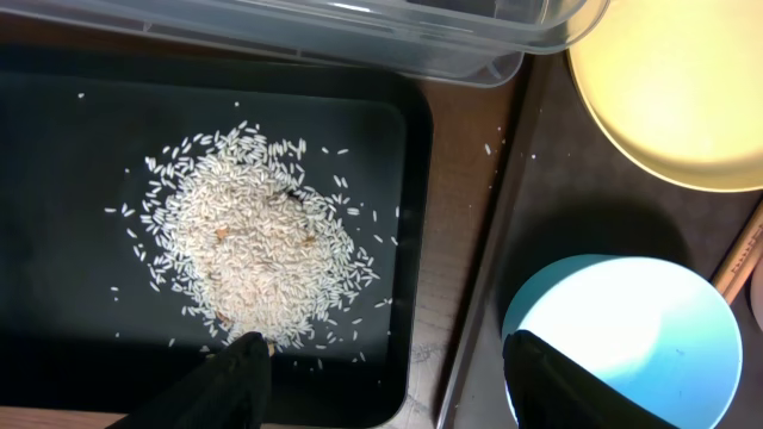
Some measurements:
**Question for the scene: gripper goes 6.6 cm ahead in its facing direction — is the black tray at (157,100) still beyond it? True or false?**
True

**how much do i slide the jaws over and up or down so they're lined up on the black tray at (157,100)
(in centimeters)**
You'd go 12.7 cm left and 3.5 cm up.

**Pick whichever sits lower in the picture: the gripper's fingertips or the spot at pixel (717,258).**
The gripper's fingertips are lower in the picture.

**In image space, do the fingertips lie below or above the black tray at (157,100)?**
In the photo, the fingertips are below the black tray at (157,100).

